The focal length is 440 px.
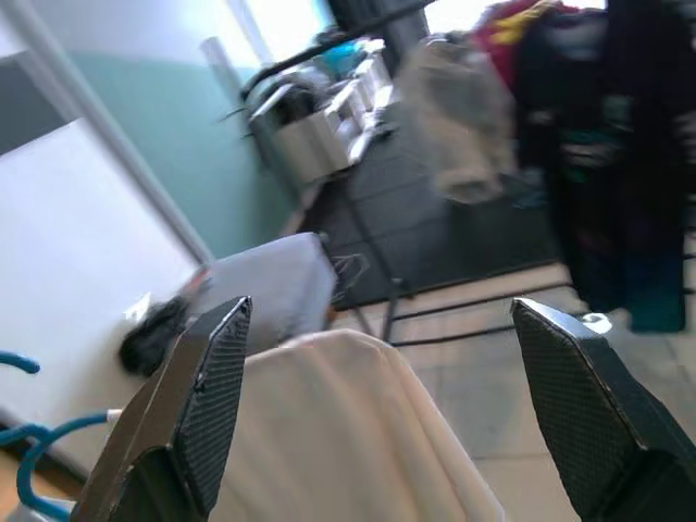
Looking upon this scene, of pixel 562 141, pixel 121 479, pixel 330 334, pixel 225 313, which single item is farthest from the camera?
pixel 562 141

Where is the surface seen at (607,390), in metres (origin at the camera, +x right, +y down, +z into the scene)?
(0.044, 0.023, 0.074)

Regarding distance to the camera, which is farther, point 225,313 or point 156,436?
point 225,313

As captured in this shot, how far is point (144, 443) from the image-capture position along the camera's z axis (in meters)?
0.07

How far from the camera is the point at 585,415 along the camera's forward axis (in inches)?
3.07

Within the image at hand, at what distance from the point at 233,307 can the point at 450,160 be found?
2.925 ft

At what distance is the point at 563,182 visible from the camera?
34.56 inches

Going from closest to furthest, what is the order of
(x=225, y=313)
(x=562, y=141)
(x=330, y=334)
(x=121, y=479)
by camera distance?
(x=121, y=479) < (x=225, y=313) < (x=330, y=334) < (x=562, y=141)

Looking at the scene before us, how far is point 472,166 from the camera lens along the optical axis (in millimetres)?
948

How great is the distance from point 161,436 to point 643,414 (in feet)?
0.25

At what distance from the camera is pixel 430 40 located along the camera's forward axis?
0.91 metres

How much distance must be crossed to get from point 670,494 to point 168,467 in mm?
75

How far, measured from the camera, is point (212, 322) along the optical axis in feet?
0.32

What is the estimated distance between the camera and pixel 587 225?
0.89 meters

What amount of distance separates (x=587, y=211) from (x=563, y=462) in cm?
91.0

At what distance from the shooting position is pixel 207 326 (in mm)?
95

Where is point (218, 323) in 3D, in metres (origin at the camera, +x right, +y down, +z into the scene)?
(-0.028, 0.015, 0.096)

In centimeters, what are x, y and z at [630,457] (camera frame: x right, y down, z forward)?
(4.4, 3.1, 6.8)

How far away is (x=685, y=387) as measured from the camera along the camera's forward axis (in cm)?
90.5

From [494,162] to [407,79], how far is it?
0.840 ft

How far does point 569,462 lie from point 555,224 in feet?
3.12

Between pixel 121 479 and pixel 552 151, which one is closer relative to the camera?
pixel 121 479

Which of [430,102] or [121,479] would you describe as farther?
[430,102]
